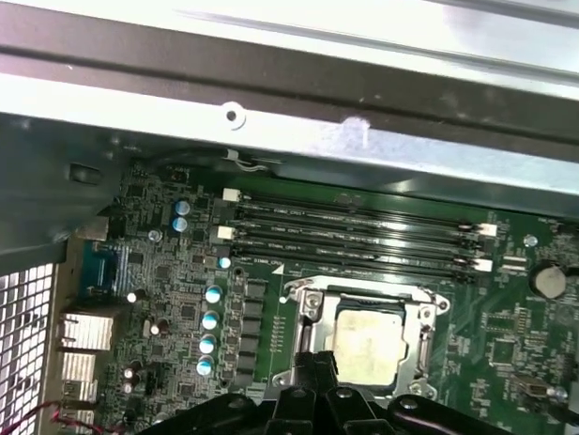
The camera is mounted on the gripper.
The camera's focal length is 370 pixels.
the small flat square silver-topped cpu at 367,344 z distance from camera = 0.217 metres
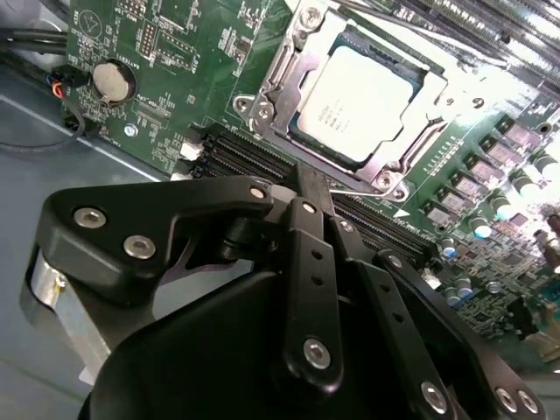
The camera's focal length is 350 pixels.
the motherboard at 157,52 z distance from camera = 0.172 metres
